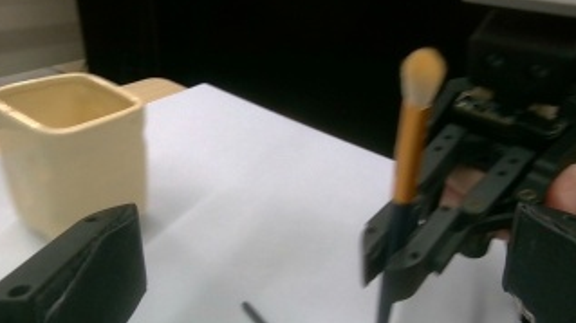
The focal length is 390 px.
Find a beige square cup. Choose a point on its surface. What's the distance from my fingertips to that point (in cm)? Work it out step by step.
Where the fingertips would meet: pixel (317, 219), depth ≈ 11.4 cm
Beige square cup: pixel (64, 132), depth ≈ 24.3 cm
Forward = object depth − fingertip depth = 24.3 − 11.4 = 12.9 cm
Right of the fingertips ≈ -14.7 cm
Down from the fingertips ≈ -4.5 cm
Straight-line distance = √(forward² + right² + down²) = √(12.9² + (-14.7)² + (-4.5)²) = 20.1 cm
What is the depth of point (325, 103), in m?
0.962
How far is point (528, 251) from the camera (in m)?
0.082
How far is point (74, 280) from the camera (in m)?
0.065
